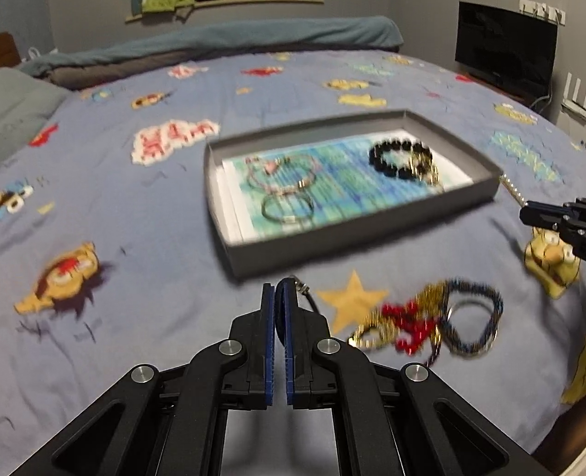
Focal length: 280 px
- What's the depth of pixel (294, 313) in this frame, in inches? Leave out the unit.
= 3.7
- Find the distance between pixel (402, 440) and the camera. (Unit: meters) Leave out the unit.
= 0.051
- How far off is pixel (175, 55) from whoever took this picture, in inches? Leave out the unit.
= 35.3
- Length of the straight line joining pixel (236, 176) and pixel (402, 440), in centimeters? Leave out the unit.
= 29.7
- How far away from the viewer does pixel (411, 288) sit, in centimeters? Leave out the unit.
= 19.6
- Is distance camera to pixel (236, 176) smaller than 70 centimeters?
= Yes
